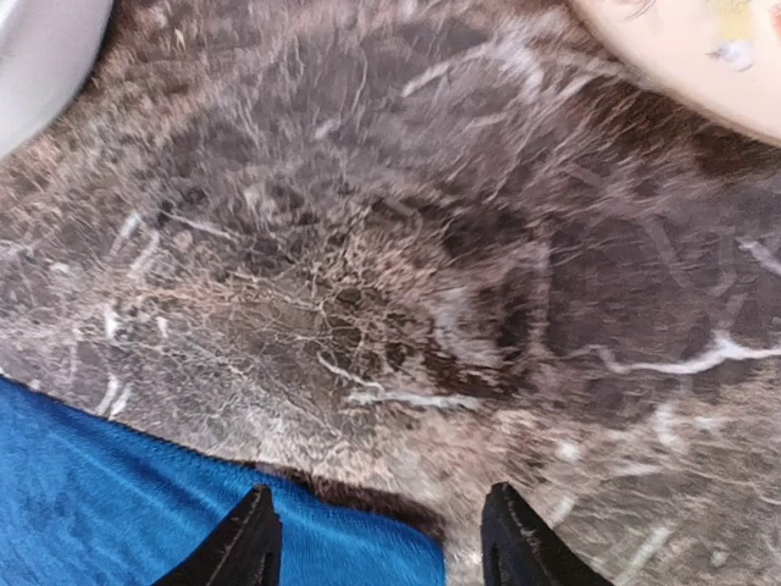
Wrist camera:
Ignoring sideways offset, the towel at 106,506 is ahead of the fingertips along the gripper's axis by 3.5 centimetres.
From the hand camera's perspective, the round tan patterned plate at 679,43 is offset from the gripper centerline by 13.0 centimetres up.
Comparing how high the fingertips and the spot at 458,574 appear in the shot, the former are higher.
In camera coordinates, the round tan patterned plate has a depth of 12.5 centimetres.
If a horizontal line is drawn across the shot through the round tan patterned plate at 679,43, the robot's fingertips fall below it.
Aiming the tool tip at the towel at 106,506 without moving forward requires 13.5 centimetres to the left and 7.5 centimetres down.
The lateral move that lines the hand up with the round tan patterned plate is 12.8 centimetres to the right.
